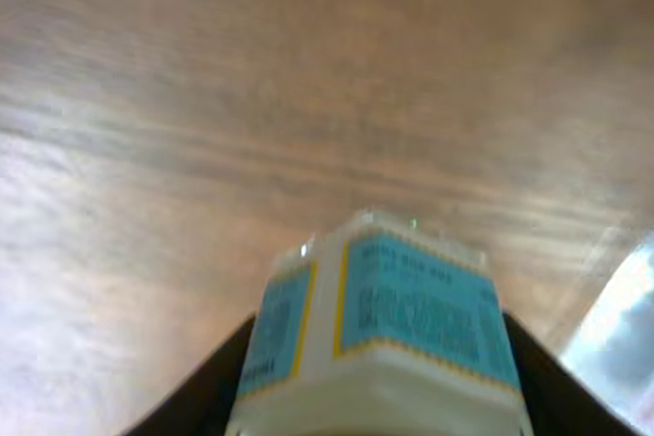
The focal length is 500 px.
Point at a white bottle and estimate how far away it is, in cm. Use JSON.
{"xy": [381, 361], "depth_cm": 6.5}
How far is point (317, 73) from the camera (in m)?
0.156
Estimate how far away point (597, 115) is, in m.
0.161
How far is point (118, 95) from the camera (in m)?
0.160
